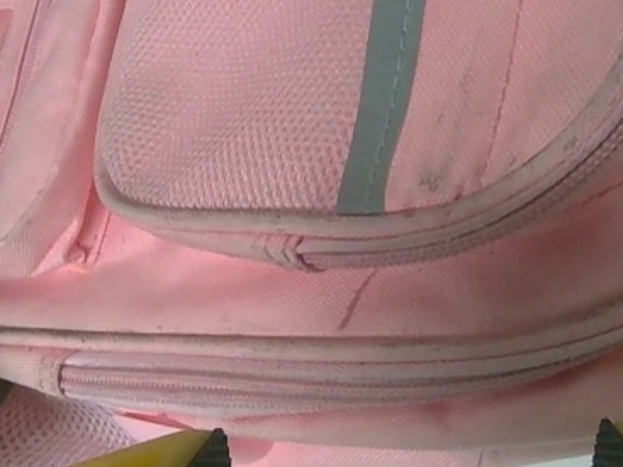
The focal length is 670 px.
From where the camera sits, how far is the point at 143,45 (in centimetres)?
17.4

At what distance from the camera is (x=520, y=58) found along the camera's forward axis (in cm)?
10.9

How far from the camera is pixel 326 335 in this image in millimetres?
137

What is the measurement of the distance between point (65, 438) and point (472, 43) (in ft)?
0.523

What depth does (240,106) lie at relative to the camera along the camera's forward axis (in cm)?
14.8

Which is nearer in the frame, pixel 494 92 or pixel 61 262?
pixel 494 92

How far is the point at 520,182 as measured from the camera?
10.3 centimetres

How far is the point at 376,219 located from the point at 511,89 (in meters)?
0.032

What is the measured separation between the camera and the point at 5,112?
0.215 m

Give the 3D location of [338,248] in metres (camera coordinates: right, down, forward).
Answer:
(0.005, 0.003, 0.121)

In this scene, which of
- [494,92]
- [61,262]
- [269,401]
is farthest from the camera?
[61,262]

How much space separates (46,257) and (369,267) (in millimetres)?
105

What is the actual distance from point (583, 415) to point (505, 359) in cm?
1.9

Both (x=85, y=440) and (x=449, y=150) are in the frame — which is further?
(x=85, y=440)

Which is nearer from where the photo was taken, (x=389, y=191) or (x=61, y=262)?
(x=389, y=191)

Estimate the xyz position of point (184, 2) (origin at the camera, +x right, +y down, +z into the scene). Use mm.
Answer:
(-31, -57, 169)

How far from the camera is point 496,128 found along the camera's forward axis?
0.108 meters

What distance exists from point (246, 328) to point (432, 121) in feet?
0.202

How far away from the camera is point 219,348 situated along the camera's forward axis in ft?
0.487

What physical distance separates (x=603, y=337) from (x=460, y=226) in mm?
32

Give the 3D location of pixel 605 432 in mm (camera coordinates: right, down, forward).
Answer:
(39, 26, 85)

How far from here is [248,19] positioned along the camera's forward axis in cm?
15.5

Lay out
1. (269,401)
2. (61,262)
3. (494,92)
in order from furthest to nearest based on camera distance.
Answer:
1. (61,262)
2. (269,401)
3. (494,92)
